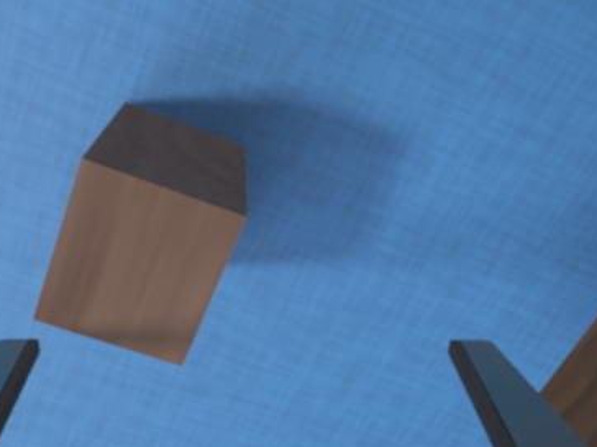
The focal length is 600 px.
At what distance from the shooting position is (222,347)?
208 millimetres

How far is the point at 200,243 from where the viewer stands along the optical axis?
13.3 centimetres

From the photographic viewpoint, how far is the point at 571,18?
0.566ft

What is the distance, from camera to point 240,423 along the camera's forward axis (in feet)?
0.73

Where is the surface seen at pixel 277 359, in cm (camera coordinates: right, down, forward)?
(-0.8, 4.7, 21.2)

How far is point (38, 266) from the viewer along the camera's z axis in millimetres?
189

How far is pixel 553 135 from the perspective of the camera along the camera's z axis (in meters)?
0.19

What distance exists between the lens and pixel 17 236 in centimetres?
18.4

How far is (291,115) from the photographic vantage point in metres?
0.18
